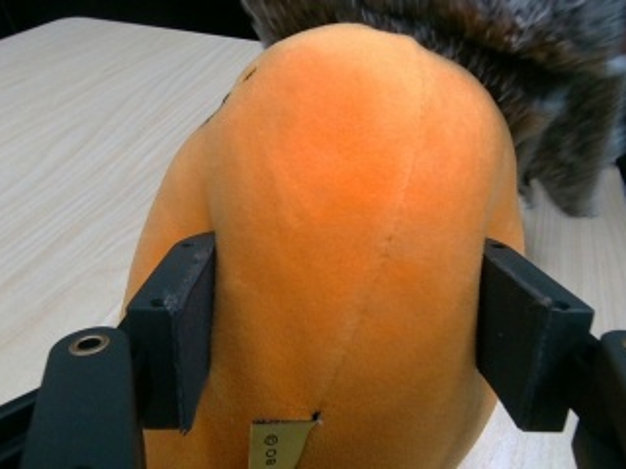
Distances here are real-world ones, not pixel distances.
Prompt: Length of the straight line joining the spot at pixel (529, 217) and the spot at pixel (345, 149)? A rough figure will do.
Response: ~0.21m.

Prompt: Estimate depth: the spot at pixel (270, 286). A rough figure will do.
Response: ~0.07m.

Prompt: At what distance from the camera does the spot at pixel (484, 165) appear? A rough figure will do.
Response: ~0.08m.

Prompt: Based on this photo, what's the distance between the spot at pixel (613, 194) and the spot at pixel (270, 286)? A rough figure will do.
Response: ~0.27m.

